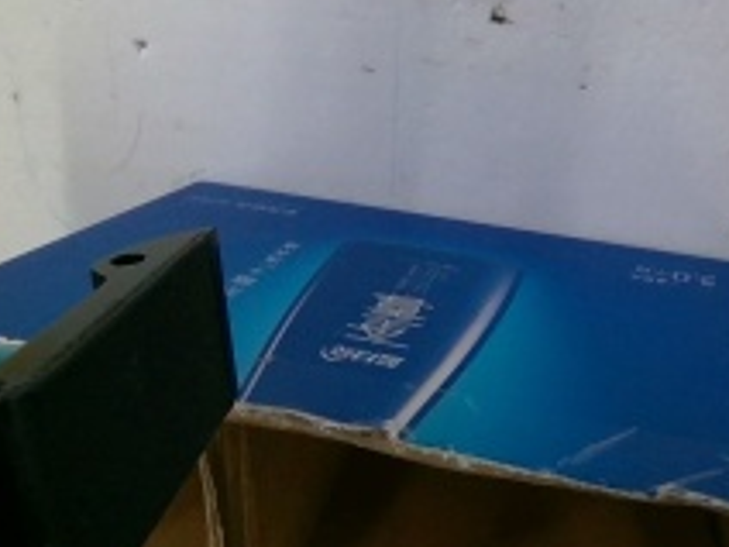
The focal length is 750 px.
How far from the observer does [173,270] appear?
0.09m

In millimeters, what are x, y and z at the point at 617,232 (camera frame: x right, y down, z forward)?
(106, -17, 300)

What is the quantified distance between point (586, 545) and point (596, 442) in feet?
0.39

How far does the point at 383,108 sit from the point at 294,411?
0.17 meters

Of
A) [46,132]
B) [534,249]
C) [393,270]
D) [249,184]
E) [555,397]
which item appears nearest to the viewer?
[555,397]

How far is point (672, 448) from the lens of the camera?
168 mm

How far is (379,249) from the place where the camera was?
0.28 metres

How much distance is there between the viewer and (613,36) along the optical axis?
10.76 inches

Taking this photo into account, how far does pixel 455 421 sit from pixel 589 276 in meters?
0.11

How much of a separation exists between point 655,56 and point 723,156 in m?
0.05

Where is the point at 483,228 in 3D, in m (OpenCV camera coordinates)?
(0.050, -0.019, 0.309)

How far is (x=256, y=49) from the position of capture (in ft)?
1.06

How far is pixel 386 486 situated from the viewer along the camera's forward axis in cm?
30.4

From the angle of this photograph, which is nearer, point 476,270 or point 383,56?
point 476,270

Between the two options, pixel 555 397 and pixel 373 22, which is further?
pixel 373 22

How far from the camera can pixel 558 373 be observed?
0.20 meters

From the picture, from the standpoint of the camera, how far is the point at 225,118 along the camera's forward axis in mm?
338

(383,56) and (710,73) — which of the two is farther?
(383,56)

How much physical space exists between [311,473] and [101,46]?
0.20m

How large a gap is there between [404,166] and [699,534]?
0.19 metres

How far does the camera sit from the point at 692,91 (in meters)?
0.27

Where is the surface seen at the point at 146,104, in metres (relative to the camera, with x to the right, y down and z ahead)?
(-0.093, -0.074, 0.347)

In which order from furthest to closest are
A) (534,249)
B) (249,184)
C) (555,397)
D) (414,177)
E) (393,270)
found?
(249,184)
(414,177)
(534,249)
(393,270)
(555,397)
